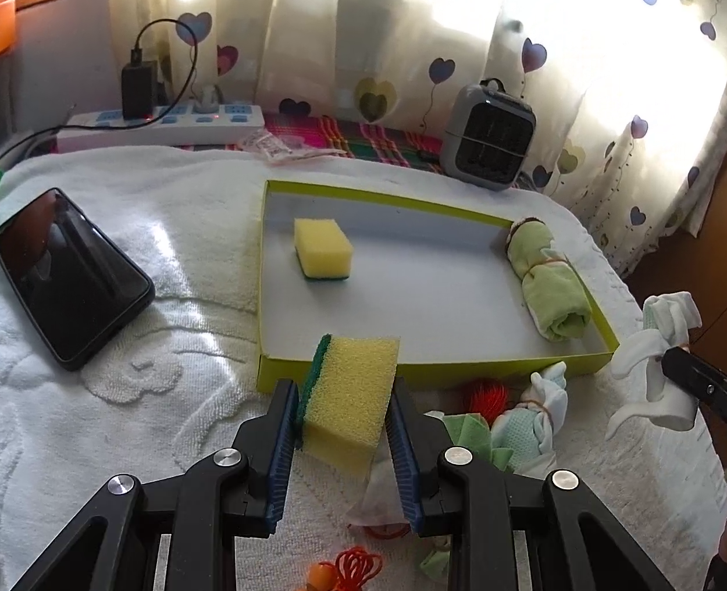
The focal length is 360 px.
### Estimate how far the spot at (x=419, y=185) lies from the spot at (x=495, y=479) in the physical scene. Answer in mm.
368 millimeters.

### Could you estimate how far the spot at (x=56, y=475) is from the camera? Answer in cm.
10.6 centimeters.

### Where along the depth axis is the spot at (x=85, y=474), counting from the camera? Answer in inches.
4.5 inches.

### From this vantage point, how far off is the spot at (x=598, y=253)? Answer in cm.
42.9 centimeters.

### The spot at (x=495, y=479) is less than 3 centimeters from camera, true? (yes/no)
No.

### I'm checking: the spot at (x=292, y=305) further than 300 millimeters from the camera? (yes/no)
No.

